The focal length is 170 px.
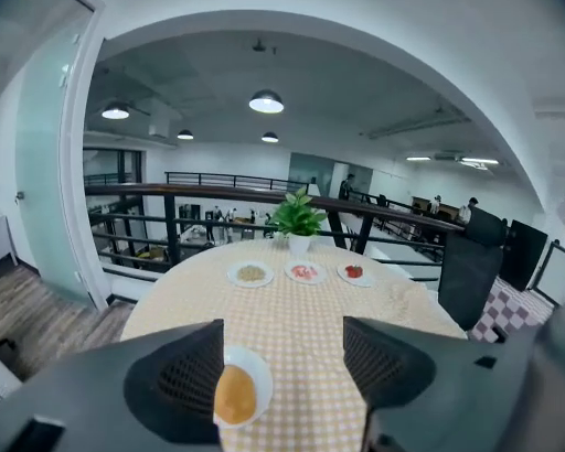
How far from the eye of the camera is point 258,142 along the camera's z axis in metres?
5.937

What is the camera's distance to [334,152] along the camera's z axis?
6.152 meters

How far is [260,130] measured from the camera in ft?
18.734

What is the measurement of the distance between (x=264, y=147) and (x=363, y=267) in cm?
640.6

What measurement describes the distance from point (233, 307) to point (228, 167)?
270.73 inches

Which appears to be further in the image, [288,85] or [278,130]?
[278,130]

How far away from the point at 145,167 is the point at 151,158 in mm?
450

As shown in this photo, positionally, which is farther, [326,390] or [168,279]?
[168,279]

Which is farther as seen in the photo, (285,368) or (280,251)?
(280,251)

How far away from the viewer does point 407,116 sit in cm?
356.1

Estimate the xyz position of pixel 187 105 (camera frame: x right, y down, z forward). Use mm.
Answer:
(-3078, -3994, 4415)

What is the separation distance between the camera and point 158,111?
122.64 inches

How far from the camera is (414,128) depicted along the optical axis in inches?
146.85

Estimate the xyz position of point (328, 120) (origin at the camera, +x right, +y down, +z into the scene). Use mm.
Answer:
(1652, -3880, 5505)

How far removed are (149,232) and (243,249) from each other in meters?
7.084

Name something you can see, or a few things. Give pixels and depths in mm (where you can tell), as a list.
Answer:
- food (235,395)
- curved dark railing (205,190): 985 mm

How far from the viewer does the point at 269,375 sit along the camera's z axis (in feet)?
0.777

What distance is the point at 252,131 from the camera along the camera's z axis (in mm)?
5709
